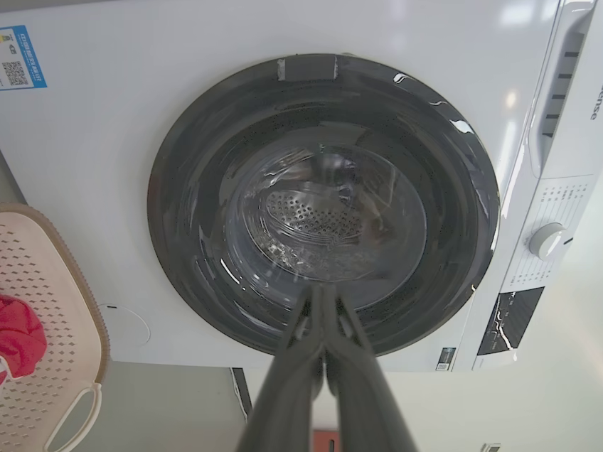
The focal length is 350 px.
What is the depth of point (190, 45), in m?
0.380
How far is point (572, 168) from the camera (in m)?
0.436
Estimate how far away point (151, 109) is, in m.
0.422
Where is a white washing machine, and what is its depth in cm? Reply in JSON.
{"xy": [269, 143], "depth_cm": 43.4}
